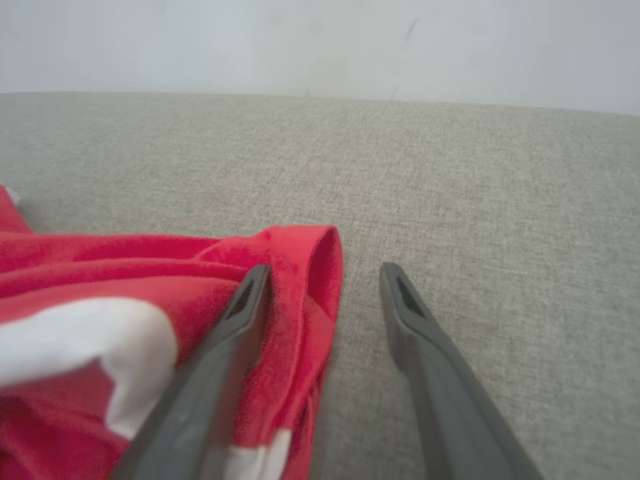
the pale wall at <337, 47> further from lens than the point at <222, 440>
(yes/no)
Yes
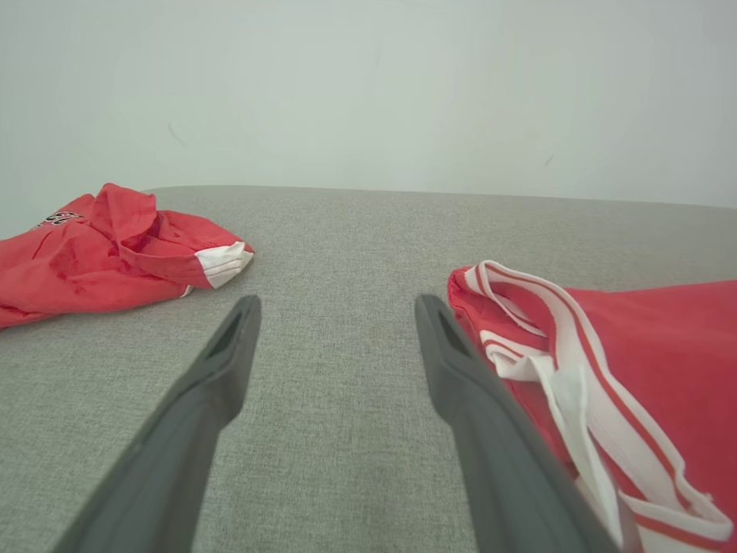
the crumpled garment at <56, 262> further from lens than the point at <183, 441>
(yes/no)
Yes
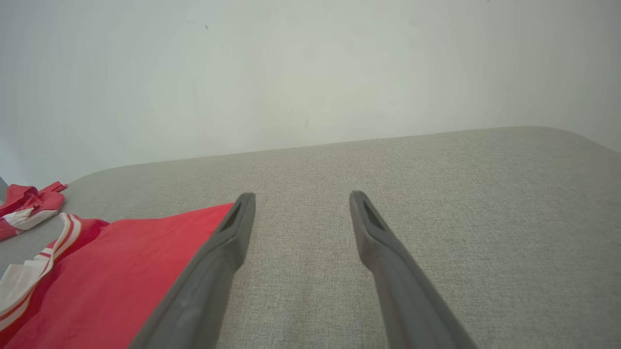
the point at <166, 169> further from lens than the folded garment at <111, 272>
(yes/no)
Yes
